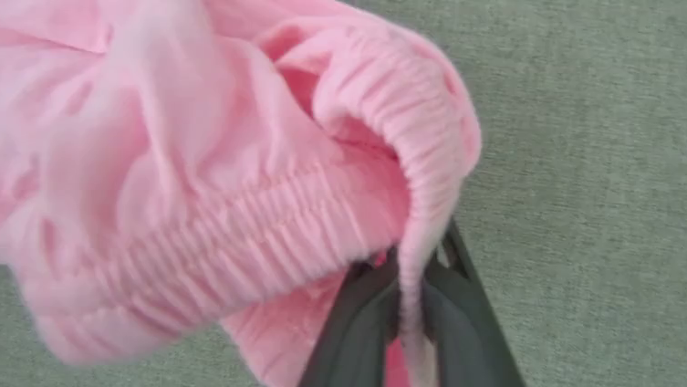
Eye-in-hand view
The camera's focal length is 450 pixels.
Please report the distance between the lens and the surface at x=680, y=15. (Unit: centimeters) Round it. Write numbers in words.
Seventeen centimetres.
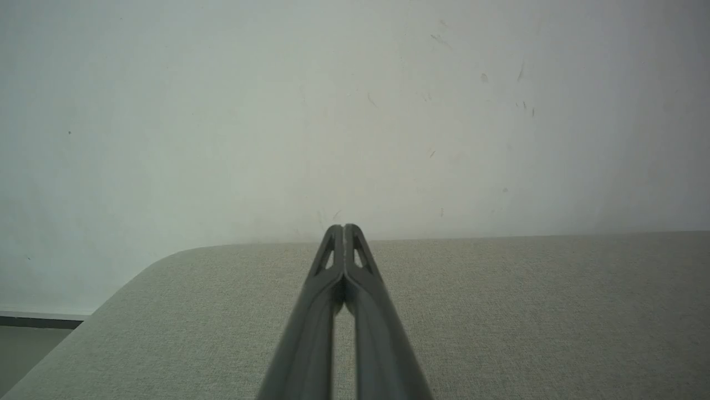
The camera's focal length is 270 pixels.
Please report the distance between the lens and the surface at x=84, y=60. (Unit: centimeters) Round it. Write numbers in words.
Forty-eight centimetres.
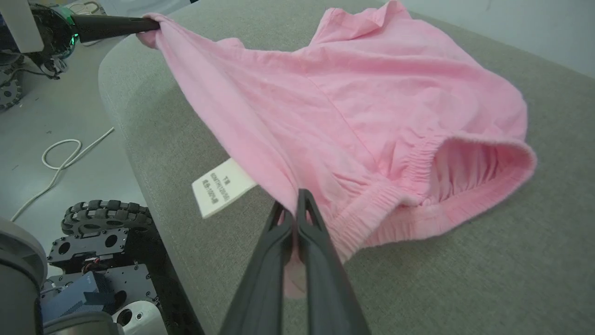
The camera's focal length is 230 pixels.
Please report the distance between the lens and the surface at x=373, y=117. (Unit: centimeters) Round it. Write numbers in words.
Twenty-one centimetres.
